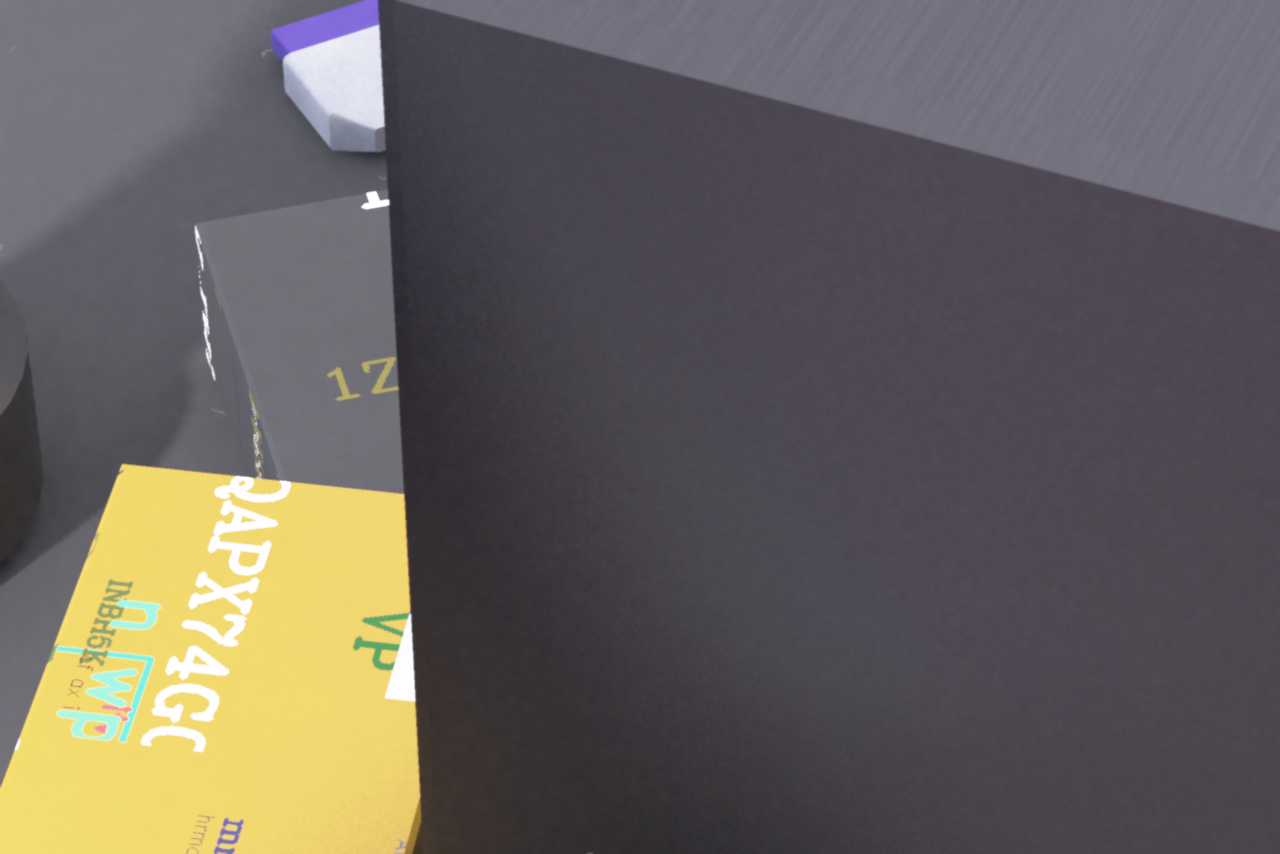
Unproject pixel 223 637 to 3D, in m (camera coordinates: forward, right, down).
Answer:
(0.600, -0.055, 0.028)

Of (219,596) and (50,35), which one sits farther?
(50,35)

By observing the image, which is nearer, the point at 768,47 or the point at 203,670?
the point at 768,47

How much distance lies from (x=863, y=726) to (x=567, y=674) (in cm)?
3.6

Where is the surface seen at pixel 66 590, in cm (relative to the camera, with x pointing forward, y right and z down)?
(71.8, -9.0, 2.6)

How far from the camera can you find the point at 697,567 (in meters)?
0.492

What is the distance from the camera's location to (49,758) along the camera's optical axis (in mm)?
583

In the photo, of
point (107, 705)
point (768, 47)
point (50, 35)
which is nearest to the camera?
point (768, 47)

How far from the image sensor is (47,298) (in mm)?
773

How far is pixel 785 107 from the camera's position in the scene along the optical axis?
17.58 inches

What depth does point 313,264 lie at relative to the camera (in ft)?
2.402

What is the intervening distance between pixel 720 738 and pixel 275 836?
0.285ft

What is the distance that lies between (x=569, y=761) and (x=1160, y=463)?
0.095 meters

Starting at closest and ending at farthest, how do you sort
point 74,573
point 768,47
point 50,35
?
point 768,47 → point 74,573 → point 50,35

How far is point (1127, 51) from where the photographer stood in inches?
17.83

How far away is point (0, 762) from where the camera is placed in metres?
0.690

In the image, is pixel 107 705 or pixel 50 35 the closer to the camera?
pixel 107 705

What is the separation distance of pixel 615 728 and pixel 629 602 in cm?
2.0

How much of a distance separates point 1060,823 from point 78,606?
16.5 cm

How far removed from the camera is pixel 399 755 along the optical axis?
584 mm

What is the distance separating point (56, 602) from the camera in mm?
716

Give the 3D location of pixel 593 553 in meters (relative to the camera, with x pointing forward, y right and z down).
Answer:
(0.497, -0.005, 0.014)

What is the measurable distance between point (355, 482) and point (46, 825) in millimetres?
129
